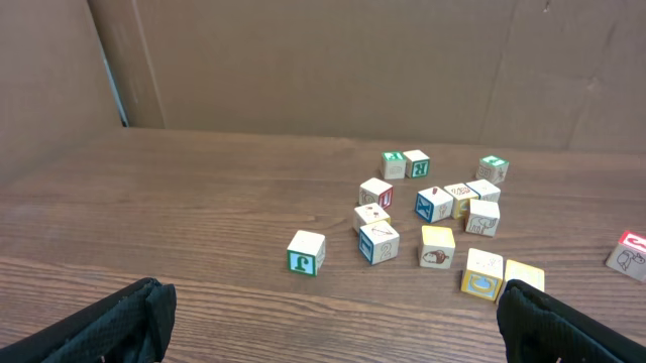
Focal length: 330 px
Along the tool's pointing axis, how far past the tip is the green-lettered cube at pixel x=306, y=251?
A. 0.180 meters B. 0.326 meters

A.

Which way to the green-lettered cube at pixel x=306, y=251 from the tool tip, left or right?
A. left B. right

A.

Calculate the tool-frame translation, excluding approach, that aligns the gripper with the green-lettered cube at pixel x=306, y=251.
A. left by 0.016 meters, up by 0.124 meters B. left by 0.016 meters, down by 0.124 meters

B.

